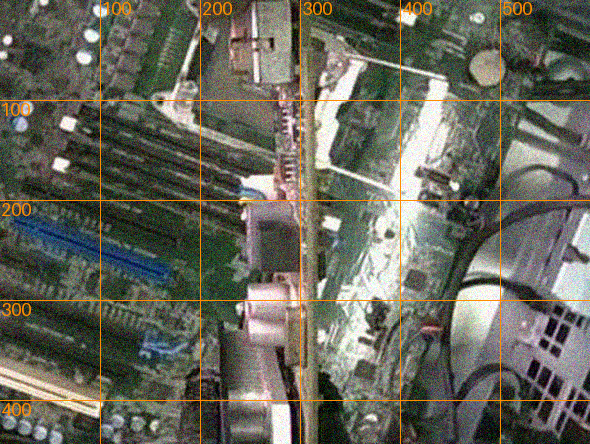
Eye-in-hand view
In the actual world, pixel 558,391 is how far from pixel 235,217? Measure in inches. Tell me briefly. About 7.7 inches, straight-line.
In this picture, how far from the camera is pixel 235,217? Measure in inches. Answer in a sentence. I'd say 15.1 inches.
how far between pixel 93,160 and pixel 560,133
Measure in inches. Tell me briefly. Around 10.4 inches.
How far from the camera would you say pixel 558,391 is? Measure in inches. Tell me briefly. Maybe 15.5 inches.
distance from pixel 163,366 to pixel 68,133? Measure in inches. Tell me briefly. Just about 5.5 inches.
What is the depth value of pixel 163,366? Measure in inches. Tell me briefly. About 15.5 inches from the camera.
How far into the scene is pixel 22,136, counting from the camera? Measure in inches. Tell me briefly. Somewhere near 14.5 inches.
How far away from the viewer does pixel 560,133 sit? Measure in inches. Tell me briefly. Roughly 16.4 inches from the viewpoint.
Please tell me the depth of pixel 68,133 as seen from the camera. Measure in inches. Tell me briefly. Approximately 14.5 inches.
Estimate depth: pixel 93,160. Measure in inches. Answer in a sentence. The camera is 14.6 inches from pixel 93,160.
